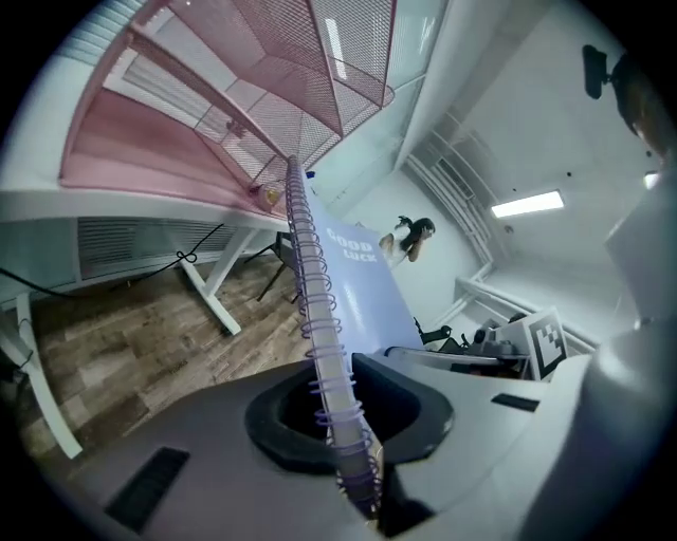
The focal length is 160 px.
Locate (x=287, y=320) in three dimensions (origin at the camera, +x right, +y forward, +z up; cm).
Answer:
(-44.5, 125.2, -39.0)

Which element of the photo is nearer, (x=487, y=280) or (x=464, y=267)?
(x=487, y=280)

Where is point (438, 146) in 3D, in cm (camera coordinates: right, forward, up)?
(182.7, 224.7, 240.2)

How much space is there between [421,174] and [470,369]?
352.4cm

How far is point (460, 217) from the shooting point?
262.5 cm

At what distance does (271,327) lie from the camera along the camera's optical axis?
107.4cm

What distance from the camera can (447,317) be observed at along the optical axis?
2.884m

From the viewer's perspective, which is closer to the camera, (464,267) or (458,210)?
(458,210)

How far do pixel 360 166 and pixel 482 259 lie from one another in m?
3.150

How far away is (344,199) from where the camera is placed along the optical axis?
2257 mm

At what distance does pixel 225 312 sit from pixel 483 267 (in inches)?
158.14

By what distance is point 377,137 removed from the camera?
1342 mm

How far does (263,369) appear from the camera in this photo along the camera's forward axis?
79.3cm

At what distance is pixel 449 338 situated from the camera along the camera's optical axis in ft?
7.063

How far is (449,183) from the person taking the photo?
2354 mm

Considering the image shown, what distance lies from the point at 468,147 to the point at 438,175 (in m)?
0.734

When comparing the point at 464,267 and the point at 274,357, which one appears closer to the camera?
the point at 274,357
